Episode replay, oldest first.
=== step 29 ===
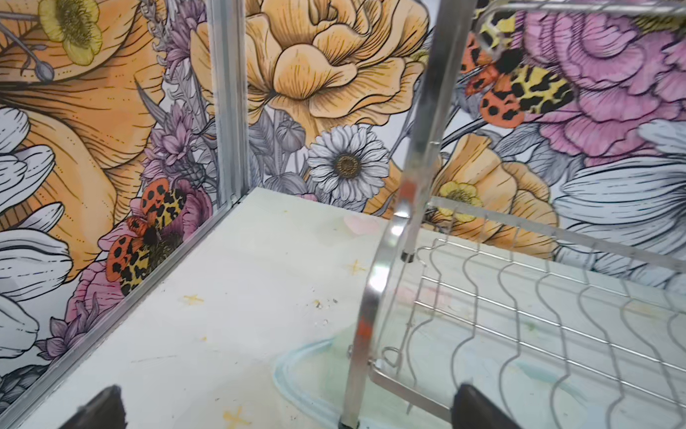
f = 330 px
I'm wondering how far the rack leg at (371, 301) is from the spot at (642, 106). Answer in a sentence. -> The vector from the spot at (642, 106) to the rack leg at (371, 301) has a length of 394 millimeters.
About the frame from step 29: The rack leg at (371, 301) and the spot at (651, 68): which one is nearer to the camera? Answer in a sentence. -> The nearer to the camera, of the rack leg at (371, 301) and the spot at (651, 68), is the rack leg at (371, 301).
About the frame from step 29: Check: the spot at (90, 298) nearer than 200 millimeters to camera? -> no
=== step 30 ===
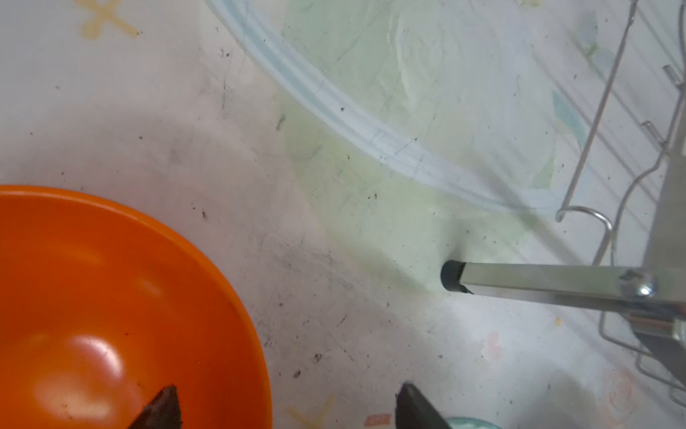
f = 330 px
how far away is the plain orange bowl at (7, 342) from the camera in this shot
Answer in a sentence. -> The scene depth at the plain orange bowl at (7, 342) is 92 millimeters.
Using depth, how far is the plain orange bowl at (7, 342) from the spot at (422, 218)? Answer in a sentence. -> The plain orange bowl at (7, 342) and the spot at (422, 218) are 183 millimeters apart.
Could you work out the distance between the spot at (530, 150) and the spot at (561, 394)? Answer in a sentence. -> Between the spot at (530, 150) and the spot at (561, 394), the distance is 150 millimeters.
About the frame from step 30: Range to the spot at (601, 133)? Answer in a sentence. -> As far as I can tell, the spot at (601, 133) is 279 millimeters from the camera.
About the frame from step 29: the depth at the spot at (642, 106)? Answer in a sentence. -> The spot at (642, 106) appears at a camera distance of 417 millimeters.
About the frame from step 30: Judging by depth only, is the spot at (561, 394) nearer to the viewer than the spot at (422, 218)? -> no
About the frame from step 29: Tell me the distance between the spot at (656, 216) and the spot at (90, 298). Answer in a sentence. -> The straight-line distance between the spot at (656, 216) and the spot at (90, 298) is 668 millimeters.
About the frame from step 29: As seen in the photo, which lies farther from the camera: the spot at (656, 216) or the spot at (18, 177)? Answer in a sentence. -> Comparing the spot at (656, 216) with the spot at (18, 177), the object at greater depth is the spot at (656, 216).
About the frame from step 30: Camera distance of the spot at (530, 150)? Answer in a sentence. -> Seen from the camera, the spot at (530, 150) lies at a depth of 239 millimeters.
